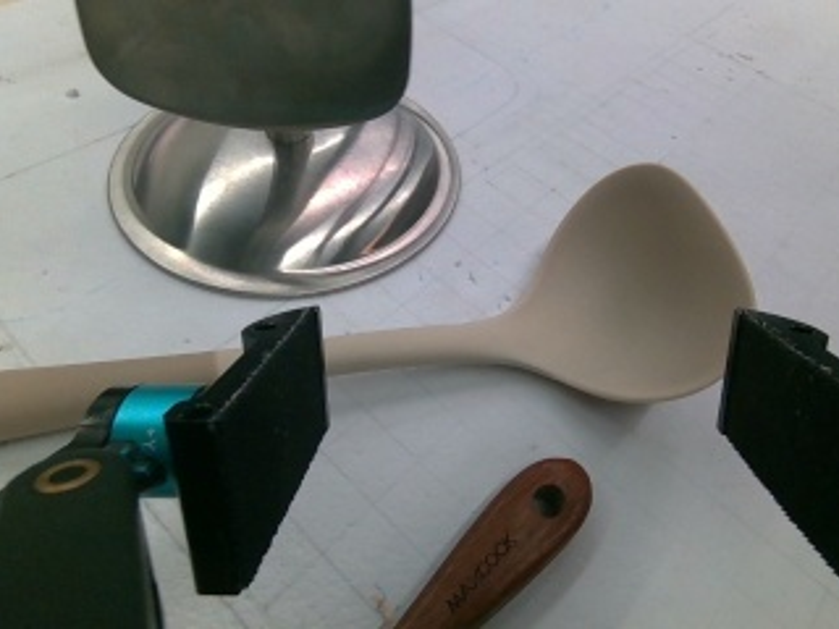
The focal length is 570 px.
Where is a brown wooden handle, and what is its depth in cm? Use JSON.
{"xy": [499, 551], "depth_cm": 15.7}
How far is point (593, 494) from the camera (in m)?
0.183
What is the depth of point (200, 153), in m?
0.245
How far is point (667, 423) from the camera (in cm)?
20.2
